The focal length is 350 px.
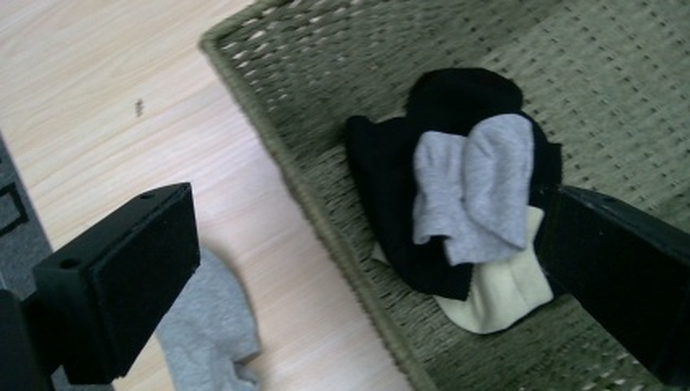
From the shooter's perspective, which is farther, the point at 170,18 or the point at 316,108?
the point at 170,18

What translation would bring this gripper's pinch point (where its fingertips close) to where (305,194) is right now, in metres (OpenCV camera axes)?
(-0.027, -0.002, 0.045)

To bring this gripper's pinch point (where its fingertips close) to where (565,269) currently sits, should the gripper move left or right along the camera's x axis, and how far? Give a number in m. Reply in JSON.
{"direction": "right", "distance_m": 0.046}

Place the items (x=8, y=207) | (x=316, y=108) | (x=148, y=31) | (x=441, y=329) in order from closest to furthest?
(x=441, y=329) < (x=316, y=108) < (x=148, y=31) < (x=8, y=207)

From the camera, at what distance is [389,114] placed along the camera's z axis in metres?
0.28

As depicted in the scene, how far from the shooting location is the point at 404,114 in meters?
0.28

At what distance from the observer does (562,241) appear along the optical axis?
0.09 meters

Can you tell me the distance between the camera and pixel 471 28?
0.944 ft

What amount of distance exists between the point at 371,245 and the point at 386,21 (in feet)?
0.52

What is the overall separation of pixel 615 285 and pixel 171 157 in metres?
0.29

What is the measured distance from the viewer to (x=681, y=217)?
256mm

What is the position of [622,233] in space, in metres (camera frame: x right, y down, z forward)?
(0.056, 0.008, 0.071)

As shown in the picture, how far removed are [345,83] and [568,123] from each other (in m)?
0.18

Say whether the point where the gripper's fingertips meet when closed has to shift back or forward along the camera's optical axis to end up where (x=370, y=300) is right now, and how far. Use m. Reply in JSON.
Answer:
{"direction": "forward", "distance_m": 0.037}

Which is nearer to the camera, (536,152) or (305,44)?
(305,44)

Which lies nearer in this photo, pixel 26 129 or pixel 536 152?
pixel 536 152

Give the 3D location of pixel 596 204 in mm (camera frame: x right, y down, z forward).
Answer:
(56, 2, 78)

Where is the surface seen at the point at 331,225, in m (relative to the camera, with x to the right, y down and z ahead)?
(-0.006, 0.013, 0.155)

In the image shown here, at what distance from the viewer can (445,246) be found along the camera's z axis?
0.22 metres

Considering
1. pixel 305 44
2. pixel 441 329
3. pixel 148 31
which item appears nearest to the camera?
pixel 305 44

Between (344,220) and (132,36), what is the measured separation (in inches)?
9.63

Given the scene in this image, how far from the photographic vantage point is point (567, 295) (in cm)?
25.1

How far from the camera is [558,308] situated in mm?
250

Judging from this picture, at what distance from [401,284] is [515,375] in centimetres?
10.0

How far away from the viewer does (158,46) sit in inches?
11.88

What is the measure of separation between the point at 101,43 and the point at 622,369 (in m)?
0.45

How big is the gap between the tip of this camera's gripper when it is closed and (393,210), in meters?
0.12
